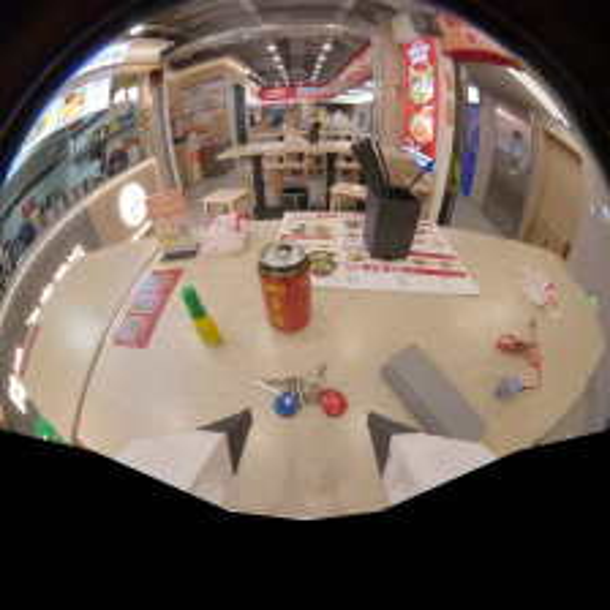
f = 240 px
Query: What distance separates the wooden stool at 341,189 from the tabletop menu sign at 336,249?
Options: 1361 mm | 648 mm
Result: 1361 mm
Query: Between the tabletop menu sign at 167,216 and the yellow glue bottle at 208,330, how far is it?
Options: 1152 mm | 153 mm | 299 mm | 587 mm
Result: 299 mm
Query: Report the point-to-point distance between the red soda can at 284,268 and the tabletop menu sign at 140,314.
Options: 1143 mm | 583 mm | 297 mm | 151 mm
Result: 297 mm
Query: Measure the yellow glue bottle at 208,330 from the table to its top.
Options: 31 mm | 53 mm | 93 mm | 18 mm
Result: 93 mm
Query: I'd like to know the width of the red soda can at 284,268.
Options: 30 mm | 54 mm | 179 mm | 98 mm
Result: 54 mm
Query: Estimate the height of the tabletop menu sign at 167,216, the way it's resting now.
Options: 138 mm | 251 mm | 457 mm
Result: 138 mm
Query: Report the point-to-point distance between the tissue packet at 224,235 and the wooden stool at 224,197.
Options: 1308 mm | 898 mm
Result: 1308 mm
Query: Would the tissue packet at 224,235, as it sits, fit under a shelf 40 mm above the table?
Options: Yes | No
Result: No
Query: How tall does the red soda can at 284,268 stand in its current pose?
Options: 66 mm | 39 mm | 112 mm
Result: 112 mm
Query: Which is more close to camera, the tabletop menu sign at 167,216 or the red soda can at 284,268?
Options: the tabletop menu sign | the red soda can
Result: the red soda can
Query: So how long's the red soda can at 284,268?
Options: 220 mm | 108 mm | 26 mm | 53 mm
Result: 108 mm
